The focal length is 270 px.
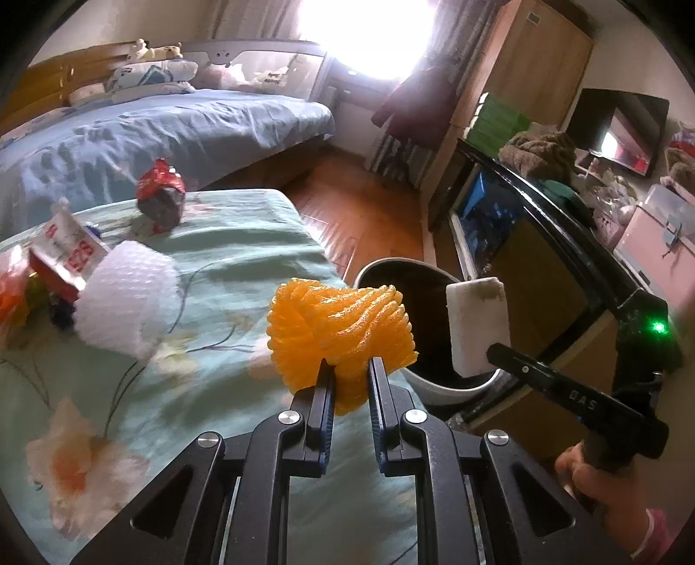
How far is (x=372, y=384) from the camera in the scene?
0.313 feet

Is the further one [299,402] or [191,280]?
[191,280]

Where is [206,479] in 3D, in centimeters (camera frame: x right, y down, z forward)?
(-3.6, 4.5, 4.9)

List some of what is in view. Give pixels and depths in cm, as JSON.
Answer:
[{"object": "floral teal bedspread", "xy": [226, 260], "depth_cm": 23.3}]

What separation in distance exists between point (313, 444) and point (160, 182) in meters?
0.284

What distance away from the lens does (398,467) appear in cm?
6.4

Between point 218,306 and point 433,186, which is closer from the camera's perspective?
point 218,306

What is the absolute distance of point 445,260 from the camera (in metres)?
1.029

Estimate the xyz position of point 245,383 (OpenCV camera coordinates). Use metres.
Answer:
(-0.072, 0.056, 0.165)

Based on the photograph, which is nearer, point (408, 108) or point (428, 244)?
point (428, 244)

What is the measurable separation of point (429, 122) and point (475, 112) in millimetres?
583

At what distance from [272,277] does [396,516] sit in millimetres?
218

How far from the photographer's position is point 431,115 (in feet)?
5.452

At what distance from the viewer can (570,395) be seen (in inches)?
4.54

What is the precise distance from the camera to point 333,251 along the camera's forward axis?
3.951 feet

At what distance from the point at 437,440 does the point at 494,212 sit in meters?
0.911

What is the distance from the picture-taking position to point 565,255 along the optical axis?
36.7 cm

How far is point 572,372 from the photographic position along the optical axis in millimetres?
313
